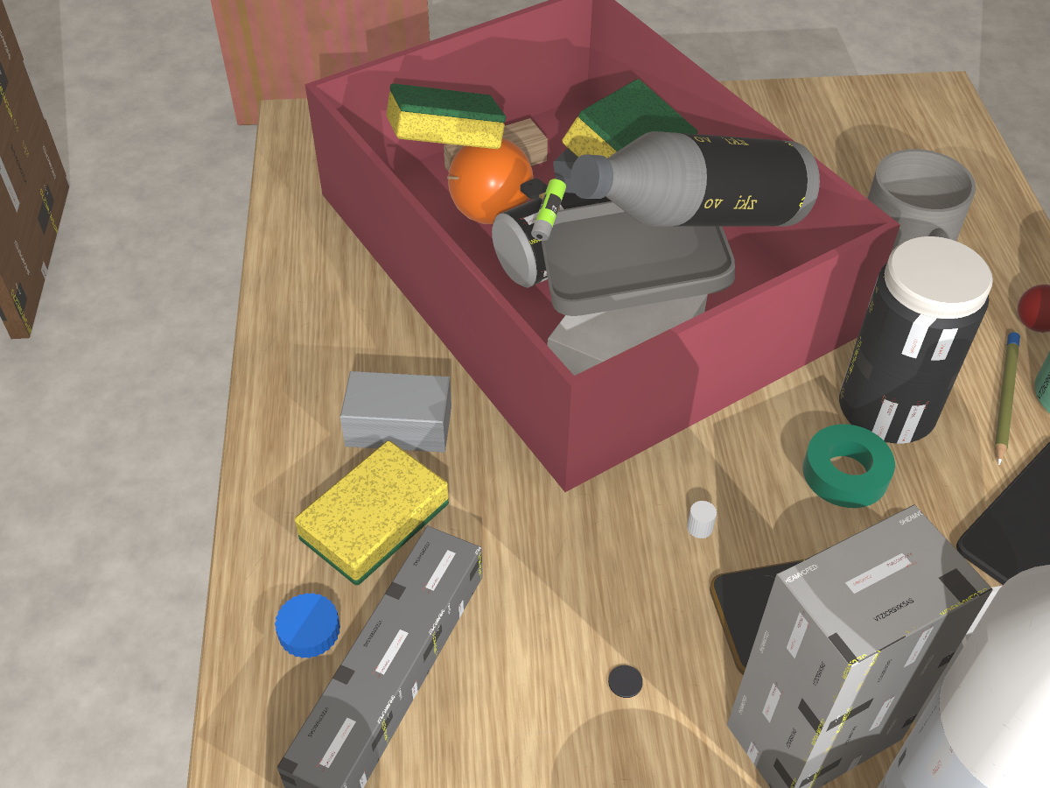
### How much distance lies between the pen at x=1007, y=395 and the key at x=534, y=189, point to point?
I'd say 413 mm.

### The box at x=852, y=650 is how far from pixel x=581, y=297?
Best guess: 382 mm.

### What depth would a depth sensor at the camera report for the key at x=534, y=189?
Depth: 973 mm.

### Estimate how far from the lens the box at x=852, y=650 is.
574 mm from the camera.

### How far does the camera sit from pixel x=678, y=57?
1016 mm.

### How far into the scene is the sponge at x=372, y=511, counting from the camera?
Approximately 815 mm.

